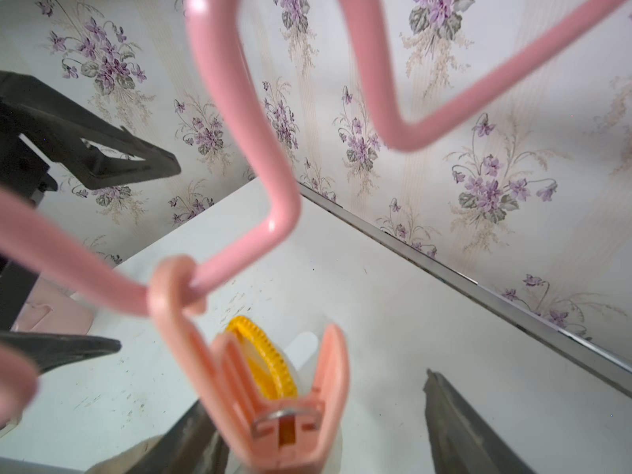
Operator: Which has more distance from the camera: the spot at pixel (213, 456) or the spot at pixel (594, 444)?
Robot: The spot at pixel (594, 444).
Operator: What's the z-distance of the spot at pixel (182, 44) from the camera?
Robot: 21 inches.
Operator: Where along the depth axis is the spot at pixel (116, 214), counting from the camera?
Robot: 23 inches.
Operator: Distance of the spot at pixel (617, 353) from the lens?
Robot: 12 inches.
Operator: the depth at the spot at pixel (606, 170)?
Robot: 10 inches.
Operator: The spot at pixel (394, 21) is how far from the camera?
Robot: 13 inches.
